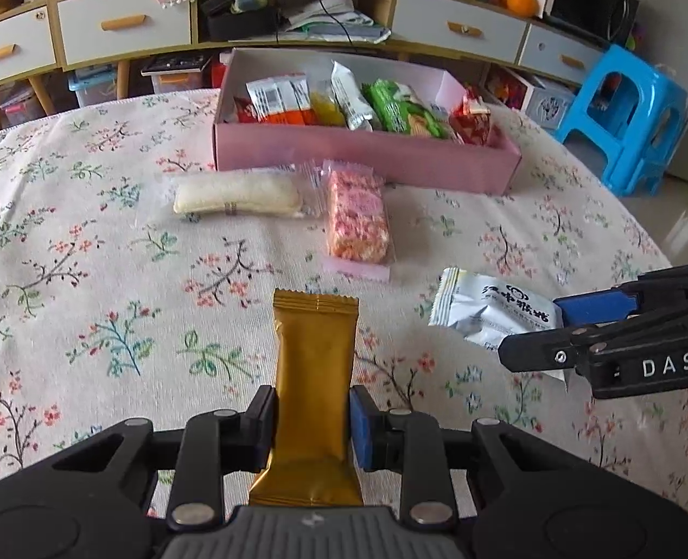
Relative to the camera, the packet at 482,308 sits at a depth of 0.187m.
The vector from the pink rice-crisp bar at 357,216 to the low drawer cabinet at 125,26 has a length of 0.995m.
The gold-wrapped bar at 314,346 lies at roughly 0.153m from the camera.
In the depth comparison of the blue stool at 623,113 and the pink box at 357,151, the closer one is the pink box.
